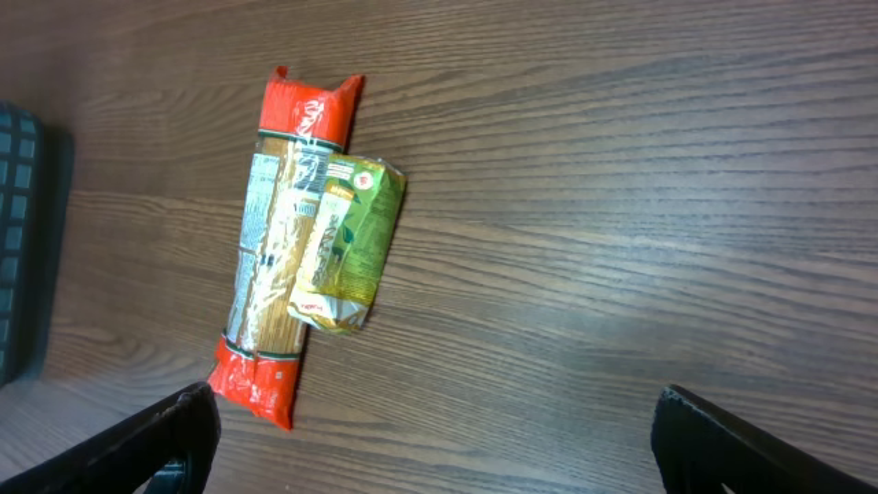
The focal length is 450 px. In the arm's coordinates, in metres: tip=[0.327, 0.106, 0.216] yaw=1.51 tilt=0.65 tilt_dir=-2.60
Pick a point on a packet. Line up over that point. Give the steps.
Packet: pixel (349, 240)
Where the gripper would land: (567, 327)
Offset right in the picture ~ -0.154 m
Offset up in the picture ~ 0.061 m
Picture right, in the arm's axes = (cos(yaw), sin(yaw)) = (cos(1.51), sin(1.51)) = (0.061, 0.998)
Picture up, in the arm's axes = (-sin(yaw), cos(yaw)) = (-0.998, 0.061)
Move = offset right * picture right + offset up * picture up = -0.154 * (0.061, 0.998) + 0.061 * (-0.998, 0.061) = (-0.070, -0.150) m
Goal = tip + move = (0.327, 0.106) + (-0.070, -0.150) = (0.257, -0.044) m
Length of the move = sqrt((-0.070)**2 + (-0.150)**2) = 0.166 m
Lined up before moving (within 0.02 m)? 0.166 >= 0.02, so no
